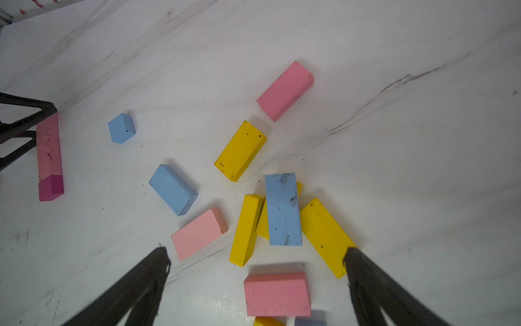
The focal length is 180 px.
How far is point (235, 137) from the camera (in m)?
0.208
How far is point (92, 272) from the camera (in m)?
0.254
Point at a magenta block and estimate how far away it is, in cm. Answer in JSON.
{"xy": [50, 187], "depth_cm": 28.1}
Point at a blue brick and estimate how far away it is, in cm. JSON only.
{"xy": [283, 209], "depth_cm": 16.7}
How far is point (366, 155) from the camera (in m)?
0.183
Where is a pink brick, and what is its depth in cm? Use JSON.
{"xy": [278, 293], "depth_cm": 17.1}
